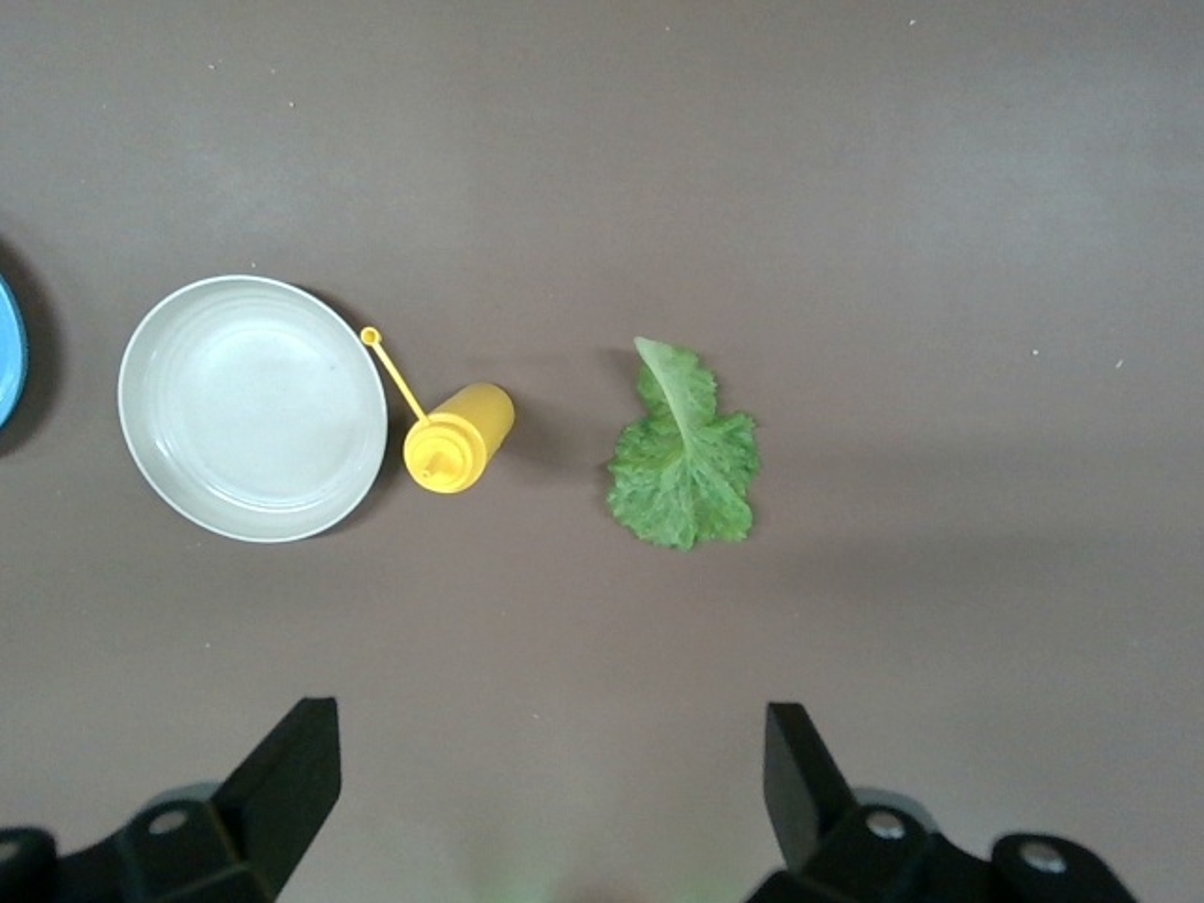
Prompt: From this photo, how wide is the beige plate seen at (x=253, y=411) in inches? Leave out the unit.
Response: 7.8

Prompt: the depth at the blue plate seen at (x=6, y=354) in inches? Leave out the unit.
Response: 20.9

